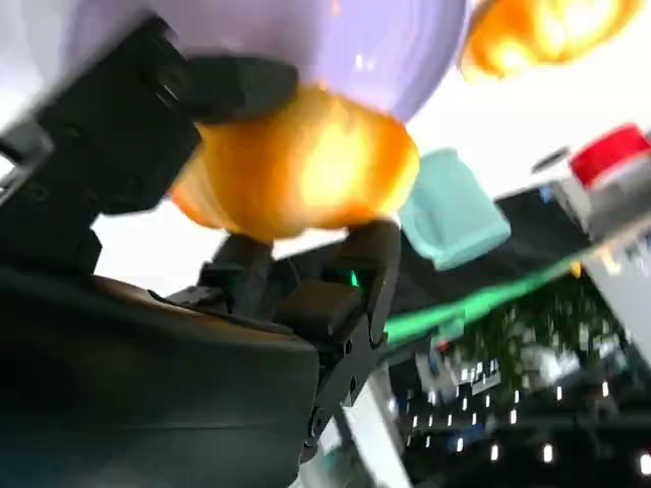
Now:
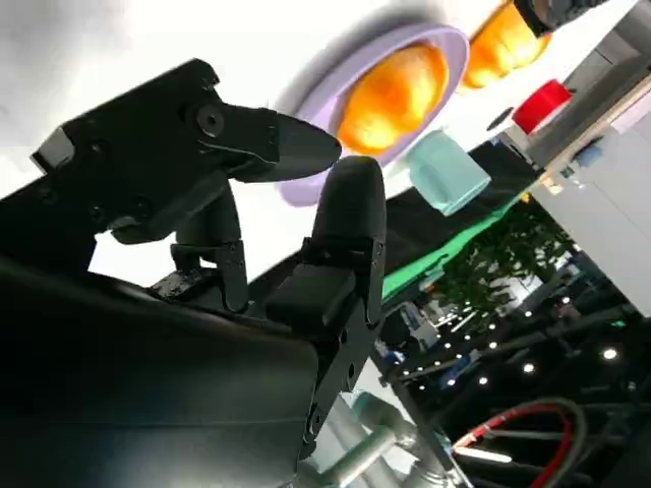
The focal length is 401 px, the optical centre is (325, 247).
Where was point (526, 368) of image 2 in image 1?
[545, 454]
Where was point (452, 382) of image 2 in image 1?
[460, 448]
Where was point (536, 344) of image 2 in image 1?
[562, 430]
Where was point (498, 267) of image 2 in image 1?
[535, 338]
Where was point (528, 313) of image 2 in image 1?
[559, 395]
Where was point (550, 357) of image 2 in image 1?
[576, 449]
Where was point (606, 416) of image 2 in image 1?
out of view
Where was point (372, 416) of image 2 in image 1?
[342, 477]
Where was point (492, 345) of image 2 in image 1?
[513, 418]
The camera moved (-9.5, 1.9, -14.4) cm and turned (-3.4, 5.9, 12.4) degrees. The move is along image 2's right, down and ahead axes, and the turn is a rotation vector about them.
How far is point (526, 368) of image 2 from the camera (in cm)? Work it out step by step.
Same point in image 1: (545, 454)
Lens distortion: small
Corrected for the turn = (545, 454) rotated by (3.4, -5.9, -12.4) degrees = (523, 372)
Disparity in y = 372 - 368 = 4 px, too small to triangulate
Estimated depth ≈ 466.8 cm
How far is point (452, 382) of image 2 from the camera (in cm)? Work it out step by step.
Same point in image 1: (460, 448)
Lens distortion: small
Corrected for the turn = (460, 448) rotated by (3.4, -5.9, -12.4) degrees = (448, 386)
Disparity in x = 448 - 452 = -4 px, too small to triangulate
Estimated depth ≈ 507.6 cm
